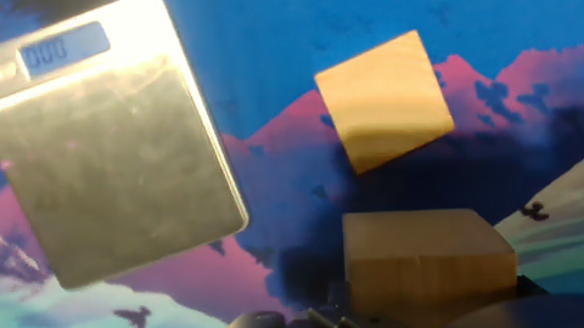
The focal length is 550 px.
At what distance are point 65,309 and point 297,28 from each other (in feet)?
0.66

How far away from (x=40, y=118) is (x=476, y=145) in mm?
222

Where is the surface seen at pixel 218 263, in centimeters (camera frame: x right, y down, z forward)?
(-4.0, 5.5, 30.8)

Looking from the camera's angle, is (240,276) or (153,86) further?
(240,276)

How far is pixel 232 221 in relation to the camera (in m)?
0.29

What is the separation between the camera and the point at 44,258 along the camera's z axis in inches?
12.24

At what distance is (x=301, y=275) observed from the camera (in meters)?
0.31

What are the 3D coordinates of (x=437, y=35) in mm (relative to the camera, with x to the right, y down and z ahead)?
(75, -66, 279)

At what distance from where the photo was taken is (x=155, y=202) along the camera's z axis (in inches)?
11.32

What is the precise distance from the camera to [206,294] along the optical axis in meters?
0.31

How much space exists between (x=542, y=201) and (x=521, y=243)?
2.7cm

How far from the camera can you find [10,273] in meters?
0.31

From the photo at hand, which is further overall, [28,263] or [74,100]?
[28,263]

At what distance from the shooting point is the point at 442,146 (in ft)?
0.95

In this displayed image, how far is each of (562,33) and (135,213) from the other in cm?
23.9

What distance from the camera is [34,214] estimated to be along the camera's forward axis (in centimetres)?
29.0

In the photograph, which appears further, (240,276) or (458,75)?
(240,276)

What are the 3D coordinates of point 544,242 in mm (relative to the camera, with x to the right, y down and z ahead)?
(142, 44, 300)

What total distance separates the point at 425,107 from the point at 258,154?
0.321 feet

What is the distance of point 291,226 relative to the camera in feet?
0.99

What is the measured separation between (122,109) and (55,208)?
2.42 inches
